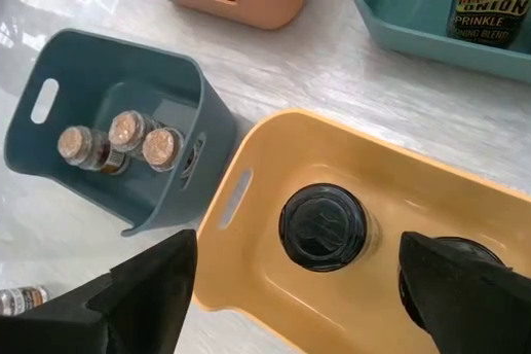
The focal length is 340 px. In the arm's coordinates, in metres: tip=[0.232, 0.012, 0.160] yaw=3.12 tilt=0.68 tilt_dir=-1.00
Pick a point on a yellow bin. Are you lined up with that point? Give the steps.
Yellow bin: at (334, 312)
Where the gripper would land if lowered vertically: (336, 245)
Gap right in the image ≈ -0.027 m
Gap up in the image ≈ -0.048 m
Image right, in the arm's axes = (cos(yaw), sin(yaw)) = (cos(3.12), sin(3.12)) = (-1.000, 0.022)
Image up, in the arm's axes = (-sin(yaw), cos(yaw)) = (-0.022, -1.000)
Move = gap right · image right + gap up · image up = -0.027 · (-1.000, 0.022) + (-0.048) · (-0.022, -1.000) = (0.028, 0.047) m
New position = tip + move = (0.232, 0.012) + (0.028, 0.047) = (0.260, 0.059) m
Distance to move = √(0.028² + 0.047²) = 0.055 m
Lined up (within 0.02 m)? 0.055 ≥ 0.02, so no
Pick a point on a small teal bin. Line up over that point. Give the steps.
Small teal bin: at (117, 76)
Where the gripper would land if lowered vertically: (336, 245)
Gap right in the image ≈ -0.253 m
Gap up in the image ≈ 0.183 m
Image right, in the arm's axes = (cos(yaw), sin(yaw)) = (cos(3.12), sin(3.12)) = (-1.000, 0.022)
Image up, in the arm's axes = (-sin(yaw), cos(yaw)) = (-0.022, -1.000)
Move = gap right · image right + gap up · image up = -0.253 · (-1.000, 0.022) + 0.183 · (-0.022, -1.000) = (0.249, -0.189) m
New position = tip + move = (0.232, 0.012) + (0.249, -0.189) = (0.481, -0.177) m
Distance to move = √(0.249² + (-0.189)²) = 0.313 m
Lined up already (within 0.02 m)? 0.313 ≥ 0.02, so no
